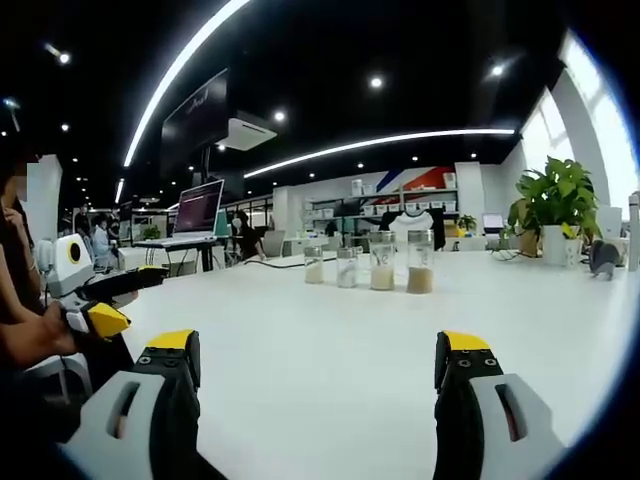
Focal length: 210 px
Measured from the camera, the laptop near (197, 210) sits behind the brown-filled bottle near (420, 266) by 45.8 centimetres.
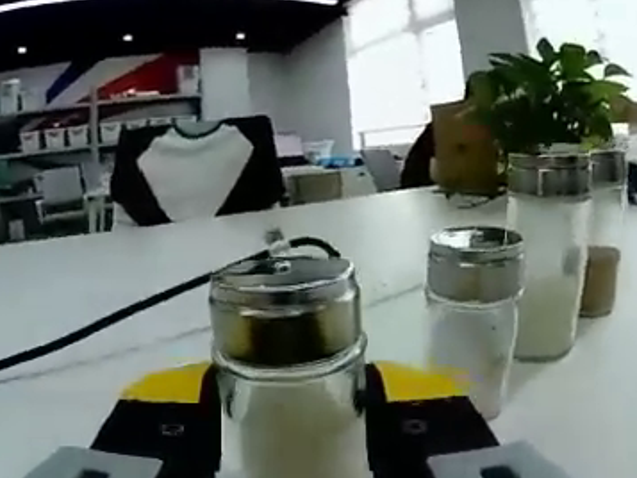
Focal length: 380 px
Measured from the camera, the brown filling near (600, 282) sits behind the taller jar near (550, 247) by 4.3 centimetres.
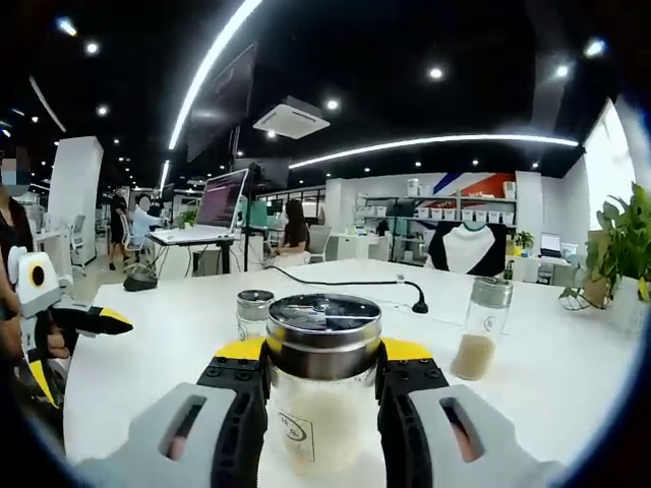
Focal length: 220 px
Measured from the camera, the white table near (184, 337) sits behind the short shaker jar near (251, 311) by 3.9 centimetres.
